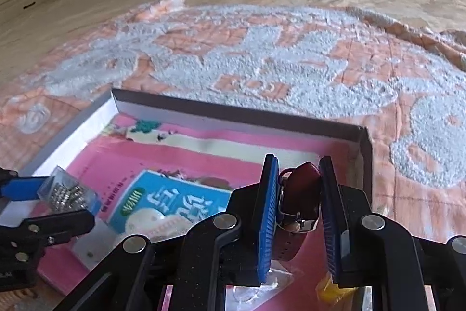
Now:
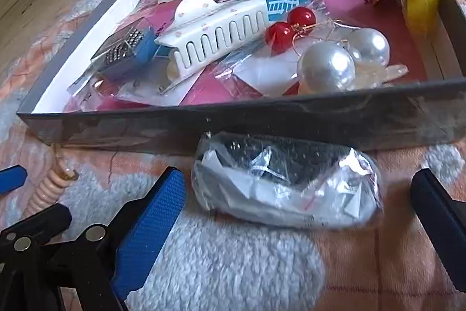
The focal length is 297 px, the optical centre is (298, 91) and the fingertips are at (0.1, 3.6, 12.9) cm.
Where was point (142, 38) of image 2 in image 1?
[88, 204]
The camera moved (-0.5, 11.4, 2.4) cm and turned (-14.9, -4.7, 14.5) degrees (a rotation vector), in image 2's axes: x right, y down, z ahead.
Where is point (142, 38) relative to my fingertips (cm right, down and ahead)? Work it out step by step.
Same point in image 1: (88, 204)
Lens distortion: too large to triangulate
Depth: about 17.4 cm
Right of the camera: about -10.3 cm
Down from the camera: about -3.5 cm
Offset = (right, down, depth) - fingertips = (-10.3, -3.5, 17.4) - (0.1, 3.6, 12.9) = (-10.4, -7.1, 4.5) cm
Between the fingers? no
